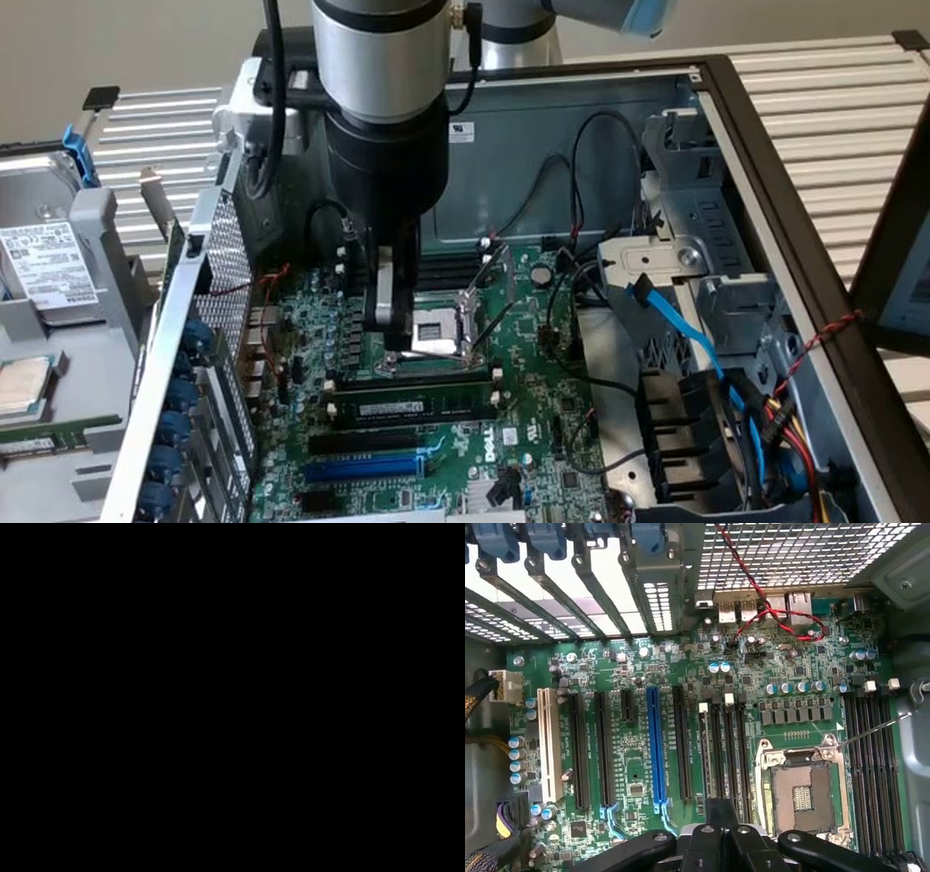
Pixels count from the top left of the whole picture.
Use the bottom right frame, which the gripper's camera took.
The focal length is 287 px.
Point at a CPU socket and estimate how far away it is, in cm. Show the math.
Location: (800, 795)
Endpoints: (756, 796), (846, 789)
Size in pixels = sqrt((846 - 756)^2 + (796 - 789)^2) = 90 px
Real size ≈ 7.8 cm
Depth = focal length * real size / size in pixels = 287 * 7.8 / 90 = 24.9 cm
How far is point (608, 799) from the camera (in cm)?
22.1
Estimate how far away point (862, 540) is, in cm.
15.6
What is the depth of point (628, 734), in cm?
23.3
